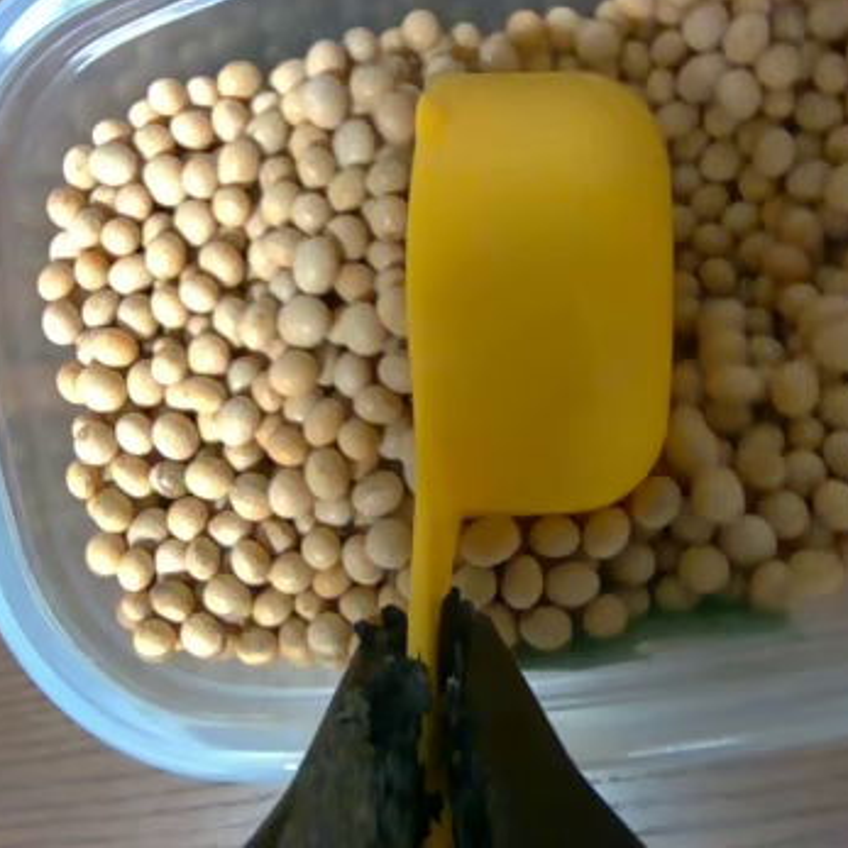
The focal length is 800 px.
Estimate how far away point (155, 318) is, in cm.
12.3
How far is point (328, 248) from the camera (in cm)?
12.0
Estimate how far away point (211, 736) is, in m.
0.11
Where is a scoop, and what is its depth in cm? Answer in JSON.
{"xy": [541, 211], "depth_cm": 9.5}
